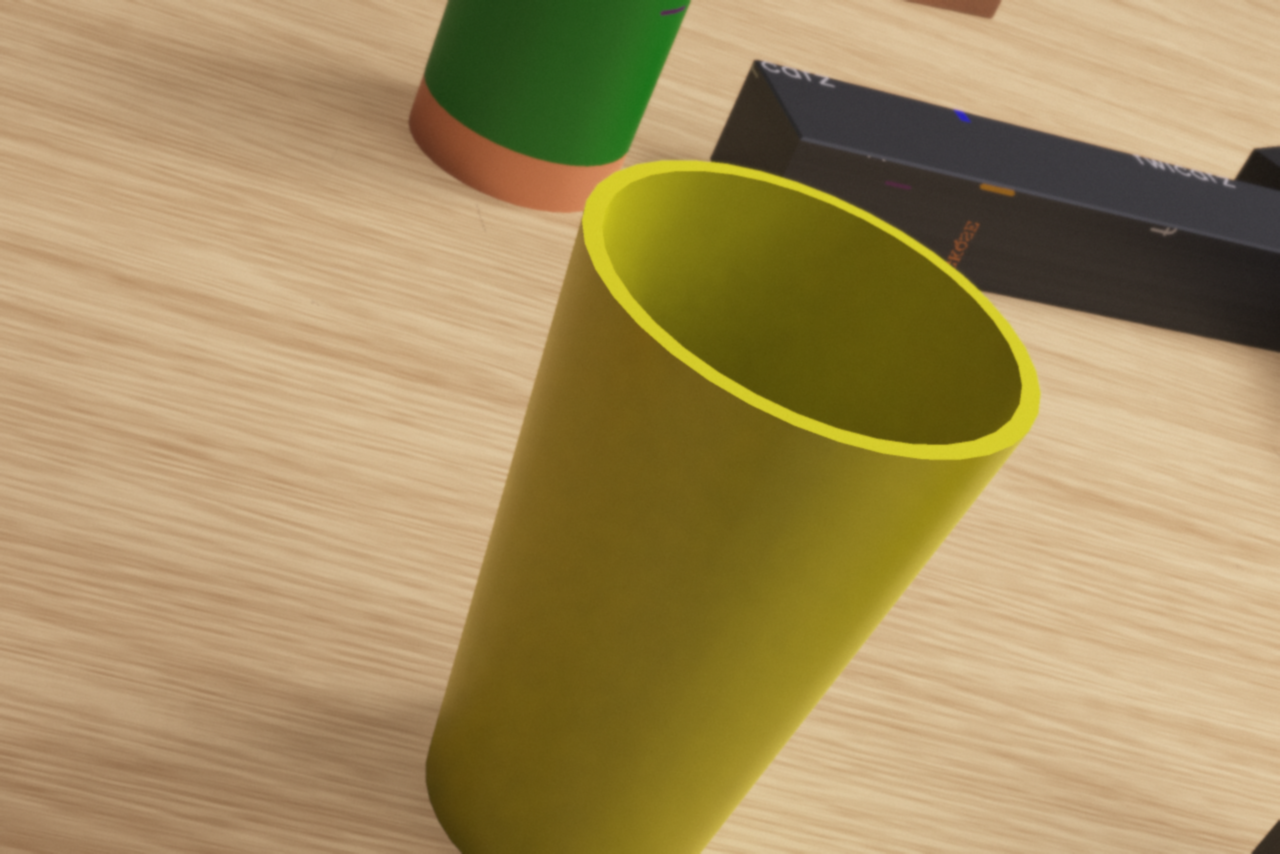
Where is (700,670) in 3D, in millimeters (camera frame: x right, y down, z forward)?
(9, 35, 266)

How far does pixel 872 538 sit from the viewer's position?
251 millimetres

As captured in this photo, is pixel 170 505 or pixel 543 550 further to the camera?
pixel 170 505

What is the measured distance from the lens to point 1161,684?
0.42m

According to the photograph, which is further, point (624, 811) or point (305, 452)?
point (305, 452)

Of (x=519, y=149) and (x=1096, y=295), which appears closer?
(x=519, y=149)

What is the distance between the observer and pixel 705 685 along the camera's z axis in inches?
10.57

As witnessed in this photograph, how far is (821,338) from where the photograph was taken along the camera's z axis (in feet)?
1.00

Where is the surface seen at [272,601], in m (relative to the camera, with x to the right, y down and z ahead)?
(-0.068, 0.032, 0.338)

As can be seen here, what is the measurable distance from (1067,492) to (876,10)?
0.31 meters

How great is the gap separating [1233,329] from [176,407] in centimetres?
36.2

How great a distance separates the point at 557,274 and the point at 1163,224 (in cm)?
20.1

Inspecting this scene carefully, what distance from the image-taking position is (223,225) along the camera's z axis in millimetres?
432

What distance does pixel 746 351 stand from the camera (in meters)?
0.31

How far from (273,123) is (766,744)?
0.26m

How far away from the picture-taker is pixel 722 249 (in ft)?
0.97

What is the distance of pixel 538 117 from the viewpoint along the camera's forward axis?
47.8cm

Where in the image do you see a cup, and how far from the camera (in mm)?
(710, 504), 247 mm
